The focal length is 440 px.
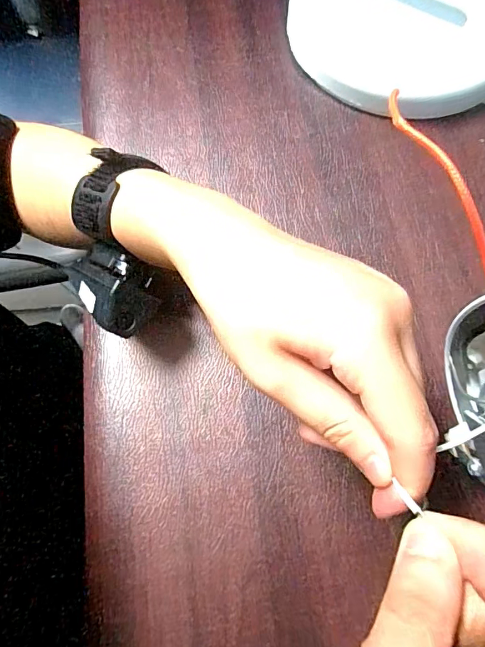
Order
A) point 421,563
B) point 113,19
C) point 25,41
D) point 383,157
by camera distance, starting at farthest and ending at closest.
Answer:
point 25,41
point 113,19
point 383,157
point 421,563

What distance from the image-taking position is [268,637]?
0.868 ft

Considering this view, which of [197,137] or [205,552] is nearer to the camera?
[205,552]

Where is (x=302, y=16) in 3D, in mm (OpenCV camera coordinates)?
(54, -275, 361)

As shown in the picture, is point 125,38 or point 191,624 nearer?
point 191,624

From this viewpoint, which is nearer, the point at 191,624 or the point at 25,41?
the point at 191,624

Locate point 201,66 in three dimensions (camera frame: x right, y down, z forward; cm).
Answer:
(-3.7, -23.2, 36.9)

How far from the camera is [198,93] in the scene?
36.2 cm

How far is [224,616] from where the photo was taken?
10.55 inches

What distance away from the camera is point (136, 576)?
27.2 cm

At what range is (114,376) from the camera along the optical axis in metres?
0.301

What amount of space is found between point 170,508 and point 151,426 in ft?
0.163

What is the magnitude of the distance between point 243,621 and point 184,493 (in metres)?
0.074

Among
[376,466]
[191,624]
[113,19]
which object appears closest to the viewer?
[376,466]

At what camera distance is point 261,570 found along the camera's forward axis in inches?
10.78

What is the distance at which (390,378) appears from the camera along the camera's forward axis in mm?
148

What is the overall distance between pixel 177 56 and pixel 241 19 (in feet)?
0.247

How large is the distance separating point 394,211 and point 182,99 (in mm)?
205

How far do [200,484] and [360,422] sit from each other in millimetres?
152

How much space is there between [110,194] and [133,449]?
16.1 cm

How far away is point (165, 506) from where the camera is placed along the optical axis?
0.282m

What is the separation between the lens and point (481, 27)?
335 millimetres

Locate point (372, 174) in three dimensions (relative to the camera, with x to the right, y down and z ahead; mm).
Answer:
(104, -120, 337)
